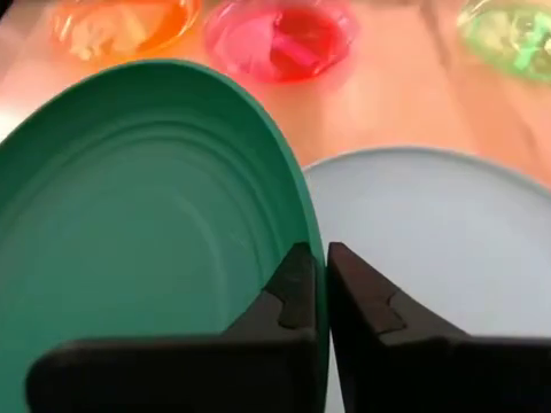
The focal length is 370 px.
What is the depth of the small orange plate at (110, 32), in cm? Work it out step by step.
True size ≈ 14.3 cm
Opposite edges: (52, 32), (184, 32)
Size in the image = 184 − 52 = 132 px
Distance = focal length × true size / size in the image = 370 × 14.3 / 132 = 40.1 cm
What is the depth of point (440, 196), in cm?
25.9
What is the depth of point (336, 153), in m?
0.295
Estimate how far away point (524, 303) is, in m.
0.217
